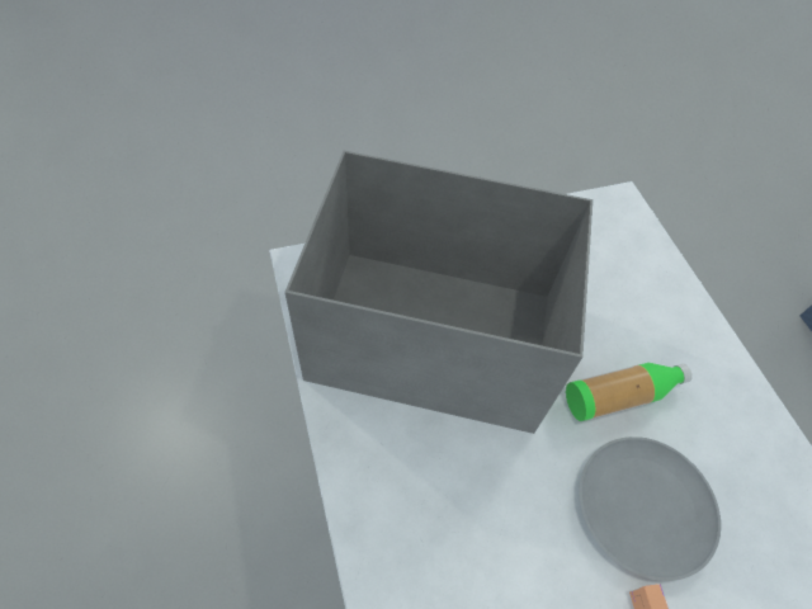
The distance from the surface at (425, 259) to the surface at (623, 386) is 37.3 cm.
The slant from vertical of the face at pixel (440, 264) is 0°.
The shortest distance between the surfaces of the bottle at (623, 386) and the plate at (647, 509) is 3.7 cm.
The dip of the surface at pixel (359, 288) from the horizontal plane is 0°.
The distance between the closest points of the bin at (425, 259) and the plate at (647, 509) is 8.1 cm.
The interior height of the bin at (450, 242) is 23.7 cm.
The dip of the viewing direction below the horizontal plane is 57°.
